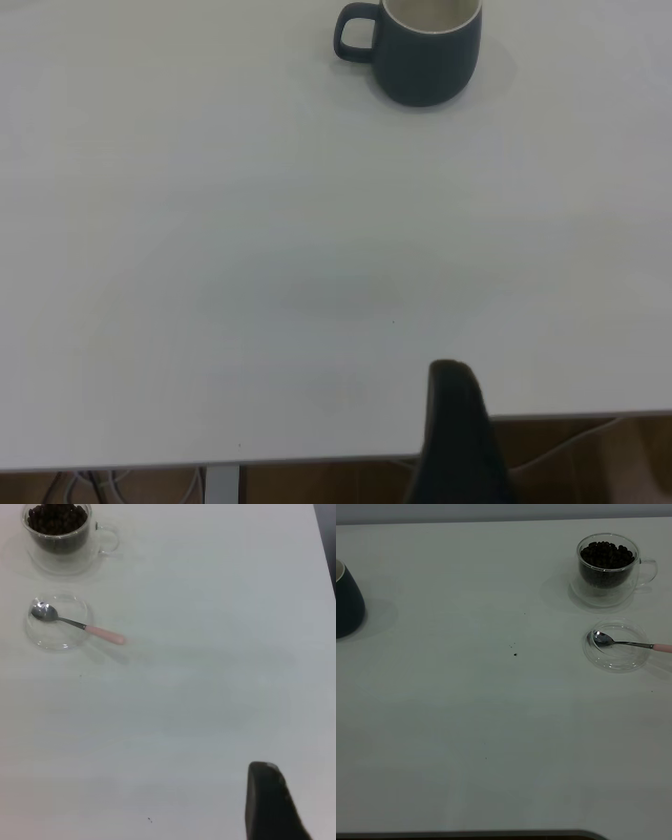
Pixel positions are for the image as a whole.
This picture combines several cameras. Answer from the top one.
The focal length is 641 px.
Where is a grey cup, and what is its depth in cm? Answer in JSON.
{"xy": [424, 53], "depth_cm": 50.7}
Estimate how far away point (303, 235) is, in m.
0.521
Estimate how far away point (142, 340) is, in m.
0.483
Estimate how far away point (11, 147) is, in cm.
56.0
